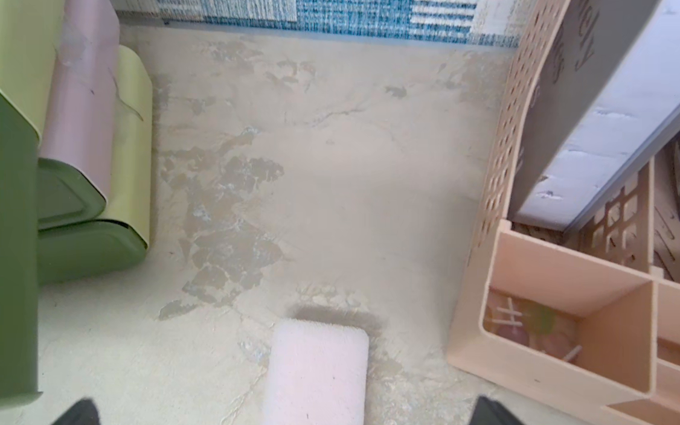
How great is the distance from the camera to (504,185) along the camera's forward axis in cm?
30.6

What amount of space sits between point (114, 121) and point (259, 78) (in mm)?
183

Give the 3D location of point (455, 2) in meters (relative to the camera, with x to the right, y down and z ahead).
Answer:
(0.126, -0.222, 0.476)

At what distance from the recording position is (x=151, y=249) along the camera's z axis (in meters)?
0.361

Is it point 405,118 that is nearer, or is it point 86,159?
point 86,159

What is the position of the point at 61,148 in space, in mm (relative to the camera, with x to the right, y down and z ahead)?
(-176, -38, 235)

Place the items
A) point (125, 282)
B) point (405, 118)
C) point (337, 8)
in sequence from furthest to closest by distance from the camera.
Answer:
point (337, 8) → point (405, 118) → point (125, 282)

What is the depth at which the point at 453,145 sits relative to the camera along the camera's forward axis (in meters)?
0.416

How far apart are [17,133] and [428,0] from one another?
43.4cm

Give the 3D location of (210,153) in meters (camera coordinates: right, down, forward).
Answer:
(-0.138, -0.058, 0.412)

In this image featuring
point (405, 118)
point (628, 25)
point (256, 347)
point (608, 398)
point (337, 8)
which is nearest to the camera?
point (628, 25)

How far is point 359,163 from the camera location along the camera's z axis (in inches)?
16.03

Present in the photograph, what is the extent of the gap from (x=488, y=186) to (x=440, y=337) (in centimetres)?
12.9

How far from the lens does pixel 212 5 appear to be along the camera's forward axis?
517mm

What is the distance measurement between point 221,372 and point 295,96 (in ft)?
0.905

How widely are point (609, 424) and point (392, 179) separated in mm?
226

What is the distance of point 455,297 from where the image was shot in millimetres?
346

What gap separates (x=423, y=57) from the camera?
473 millimetres

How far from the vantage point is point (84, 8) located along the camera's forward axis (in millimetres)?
296

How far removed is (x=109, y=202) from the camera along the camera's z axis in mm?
296

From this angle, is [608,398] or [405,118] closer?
[608,398]

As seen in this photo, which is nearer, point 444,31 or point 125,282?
point 125,282

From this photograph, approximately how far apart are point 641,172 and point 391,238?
176 mm
